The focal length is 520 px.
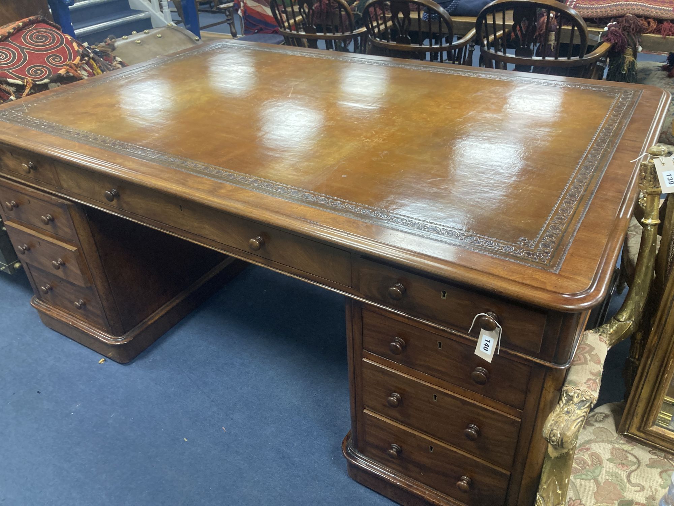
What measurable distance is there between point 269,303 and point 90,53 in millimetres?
1354

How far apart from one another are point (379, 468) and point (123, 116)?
1262mm

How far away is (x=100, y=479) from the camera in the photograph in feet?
5.04

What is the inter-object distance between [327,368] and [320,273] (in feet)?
2.78

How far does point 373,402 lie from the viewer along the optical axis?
1.29 metres

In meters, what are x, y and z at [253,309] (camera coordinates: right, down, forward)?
(-0.35, 0.24, 2.16)

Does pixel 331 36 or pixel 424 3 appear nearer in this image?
pixel 424 3

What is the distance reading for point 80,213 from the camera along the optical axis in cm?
160

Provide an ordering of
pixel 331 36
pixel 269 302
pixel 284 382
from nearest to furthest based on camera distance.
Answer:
pixel 284 382 → pixel 269 302 → pixel 331 36

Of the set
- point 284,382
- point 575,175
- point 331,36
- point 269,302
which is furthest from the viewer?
point 331,36

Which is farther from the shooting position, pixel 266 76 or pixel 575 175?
pixel 266 76

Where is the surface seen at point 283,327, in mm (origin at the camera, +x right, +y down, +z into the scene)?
(-212, 296, 2062)

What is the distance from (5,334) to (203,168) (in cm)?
142

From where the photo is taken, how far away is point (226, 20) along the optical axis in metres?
5.39

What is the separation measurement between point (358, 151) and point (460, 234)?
43 cm

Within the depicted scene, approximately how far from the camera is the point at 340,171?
1203 millimetres

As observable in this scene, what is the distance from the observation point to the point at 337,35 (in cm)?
265

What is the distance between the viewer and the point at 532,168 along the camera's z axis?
3.81 ft

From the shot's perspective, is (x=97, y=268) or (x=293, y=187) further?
(x=97, y=268)

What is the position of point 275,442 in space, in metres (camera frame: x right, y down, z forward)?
(-0.19, 0.60, 1.62)

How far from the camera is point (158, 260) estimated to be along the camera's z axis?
1950 mm

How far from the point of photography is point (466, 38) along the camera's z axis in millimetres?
2391

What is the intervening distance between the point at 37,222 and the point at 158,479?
0.93 m
